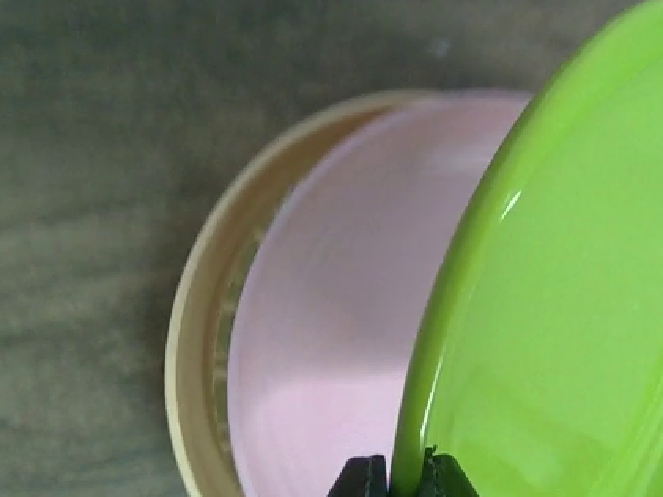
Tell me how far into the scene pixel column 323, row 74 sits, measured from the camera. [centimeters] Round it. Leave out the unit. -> 25
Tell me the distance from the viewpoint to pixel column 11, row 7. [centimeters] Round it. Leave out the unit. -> 21
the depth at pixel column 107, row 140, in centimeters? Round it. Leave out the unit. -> 22
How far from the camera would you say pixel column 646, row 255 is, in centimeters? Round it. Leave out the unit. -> 15
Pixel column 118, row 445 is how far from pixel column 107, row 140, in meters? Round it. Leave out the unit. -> 0.10
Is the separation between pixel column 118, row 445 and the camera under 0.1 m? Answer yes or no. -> No
